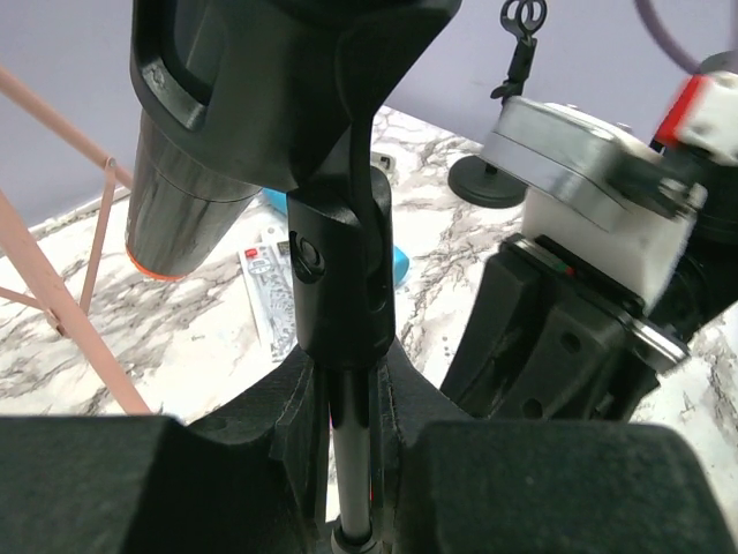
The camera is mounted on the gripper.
Looking through the camera, pixel (614,74) is about 58.3 cm away.
Looking through the camera, pixel (390,103) is about 83.2 cm away.
Looking through the camera, pixel (685,275) is about 19.6 cm away.
Looking through the camera, pixel (296,204) is about 8.4 cm away.
Looking through the camera, pixel (5,210) is about 24.2 cm away.
Looking through the camera, pixel (12,219) is about 24.4 cm away.
